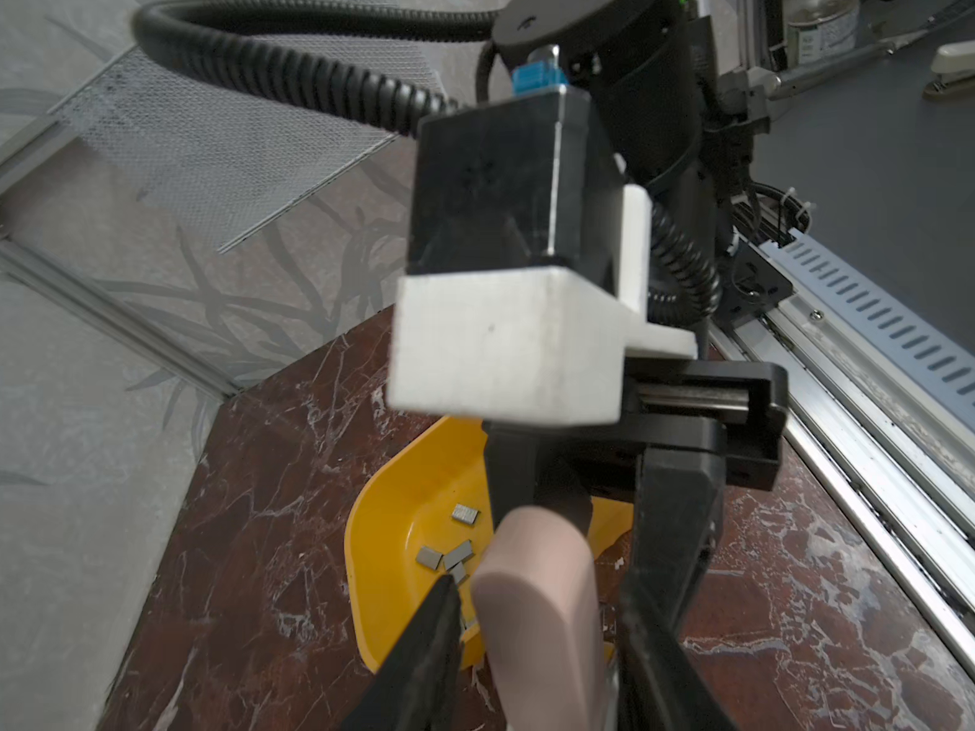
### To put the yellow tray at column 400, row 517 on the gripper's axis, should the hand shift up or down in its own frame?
Down.

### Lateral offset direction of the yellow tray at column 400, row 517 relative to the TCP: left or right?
Left.

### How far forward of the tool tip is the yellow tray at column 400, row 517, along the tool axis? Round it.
23 cm.

